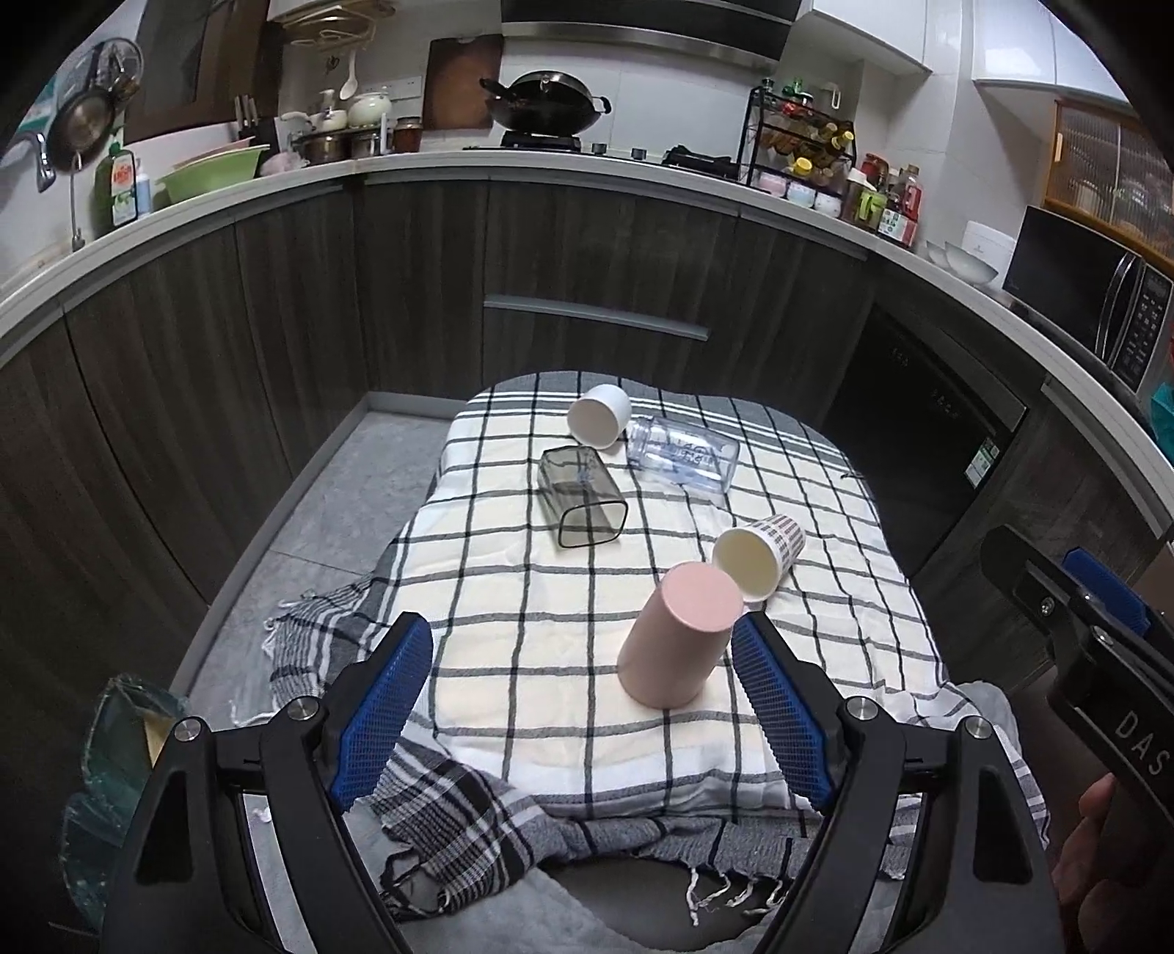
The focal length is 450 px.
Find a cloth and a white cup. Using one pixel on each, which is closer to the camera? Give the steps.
Cloth: pixel (523, 756), depth ~ 28.3 cm
White cup: pixel (596, 419), depth ~ 53.5 cm
Compare the depths: 28.3 < 53.5
Closer to the camera: cloth
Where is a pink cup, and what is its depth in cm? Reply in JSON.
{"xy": [679, 637], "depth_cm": 27.1}
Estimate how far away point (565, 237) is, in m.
0.959
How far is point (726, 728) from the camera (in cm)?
31.4
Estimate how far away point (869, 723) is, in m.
0.065
